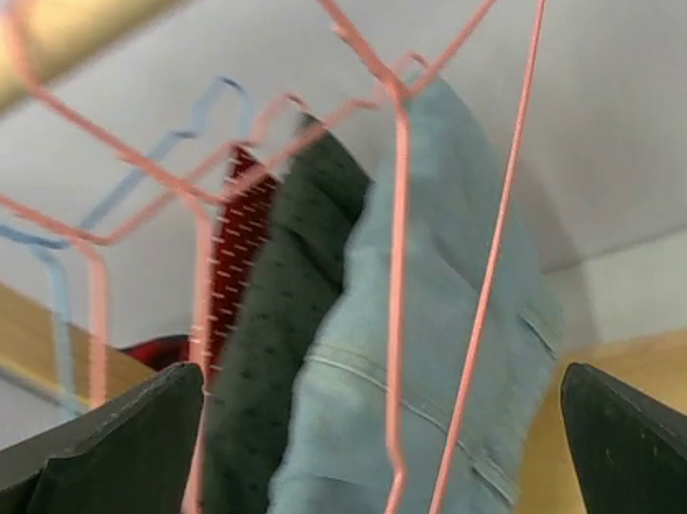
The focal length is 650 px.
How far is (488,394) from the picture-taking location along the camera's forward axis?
1.357 feet

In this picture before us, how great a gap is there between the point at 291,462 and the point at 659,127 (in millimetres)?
483

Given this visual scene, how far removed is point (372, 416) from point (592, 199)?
0.440 m

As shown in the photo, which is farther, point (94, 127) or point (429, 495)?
point (94, 127)

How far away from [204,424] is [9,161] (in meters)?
0.451

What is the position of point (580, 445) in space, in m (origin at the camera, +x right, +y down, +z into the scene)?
(0.051, 0.041, 0.133)

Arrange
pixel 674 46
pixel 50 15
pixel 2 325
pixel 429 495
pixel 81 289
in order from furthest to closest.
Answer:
pixel 81 289, pixel 674 46, pixel 2 325, pixel 429 495, pixel 50 15

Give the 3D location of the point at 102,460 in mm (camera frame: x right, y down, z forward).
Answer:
(-37, 31, 100)

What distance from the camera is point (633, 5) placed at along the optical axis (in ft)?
1.681

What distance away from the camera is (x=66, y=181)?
699 millimetres

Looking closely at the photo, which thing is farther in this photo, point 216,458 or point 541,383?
point 541,383

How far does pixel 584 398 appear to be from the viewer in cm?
13.1

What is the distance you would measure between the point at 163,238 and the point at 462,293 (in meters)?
0.451

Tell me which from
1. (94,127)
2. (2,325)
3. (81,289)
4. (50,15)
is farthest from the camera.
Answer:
(81,289)

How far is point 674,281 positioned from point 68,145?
63.9 cm

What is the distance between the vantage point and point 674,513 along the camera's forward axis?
0.088m

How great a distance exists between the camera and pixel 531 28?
21.06 inches

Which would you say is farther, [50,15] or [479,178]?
[479,178]

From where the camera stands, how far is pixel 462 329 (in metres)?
0.406

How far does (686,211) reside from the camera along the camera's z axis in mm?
675

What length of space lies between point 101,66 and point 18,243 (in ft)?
0.985

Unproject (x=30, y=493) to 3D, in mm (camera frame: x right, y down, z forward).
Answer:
(-39, 30, 82)

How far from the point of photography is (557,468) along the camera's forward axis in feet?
1.964
